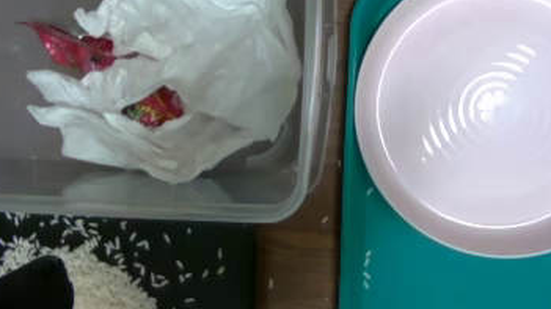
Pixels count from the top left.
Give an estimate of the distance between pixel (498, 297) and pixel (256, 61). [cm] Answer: The distance is about 22.1 centimetres.
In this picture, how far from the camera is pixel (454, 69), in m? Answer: Somewhere near 0.321 metres.
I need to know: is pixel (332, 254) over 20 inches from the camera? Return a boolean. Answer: false
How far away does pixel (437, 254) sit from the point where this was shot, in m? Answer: Looks like 0.340 metres.
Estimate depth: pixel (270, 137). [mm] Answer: 322 millimetres or so.
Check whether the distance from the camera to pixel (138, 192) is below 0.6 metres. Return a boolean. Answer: true
